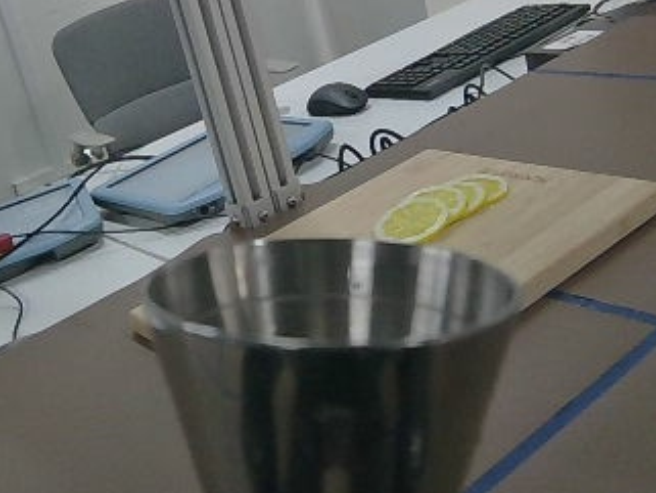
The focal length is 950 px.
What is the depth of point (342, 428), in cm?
18.1
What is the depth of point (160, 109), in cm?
244.2
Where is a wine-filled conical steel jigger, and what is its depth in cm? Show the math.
Position in the image: (332, 365)
Edges: (182, 422), (479, 422)
Span in pixels = 479 - 182 = 297 px
True span ≈ 6.0 cm
Depth = focal length × true span / span in pixels = 950 × 6.0 / 297 = 19.2 cm
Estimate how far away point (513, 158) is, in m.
0.850
